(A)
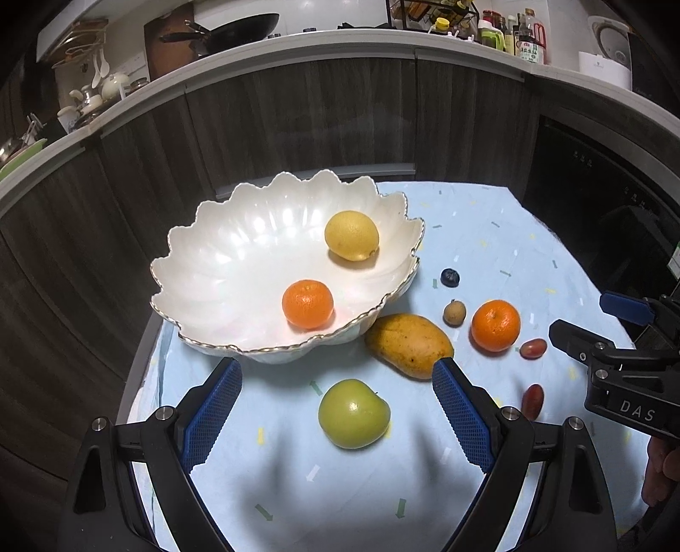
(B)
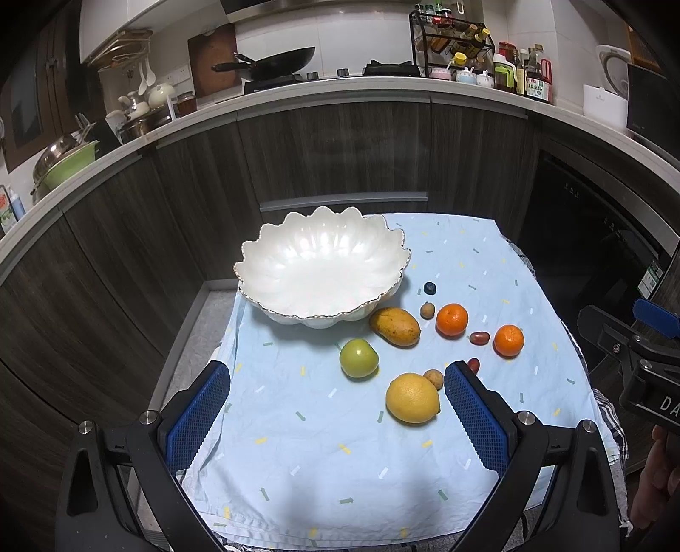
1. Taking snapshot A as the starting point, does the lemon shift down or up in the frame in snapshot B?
down
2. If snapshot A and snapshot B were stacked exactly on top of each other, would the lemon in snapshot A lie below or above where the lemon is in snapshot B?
above
